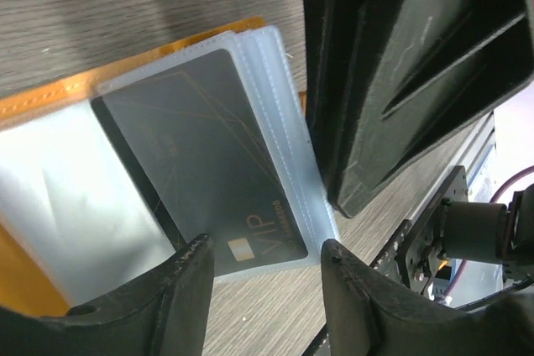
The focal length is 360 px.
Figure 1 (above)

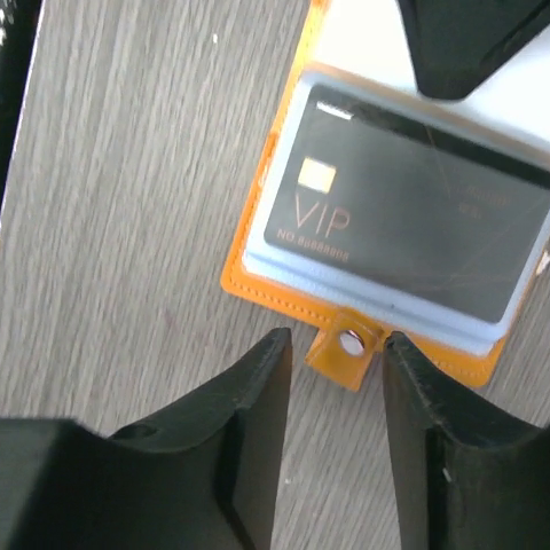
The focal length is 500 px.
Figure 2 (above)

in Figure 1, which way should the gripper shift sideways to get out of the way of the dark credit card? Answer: right
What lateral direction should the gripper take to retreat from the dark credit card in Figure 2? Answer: left
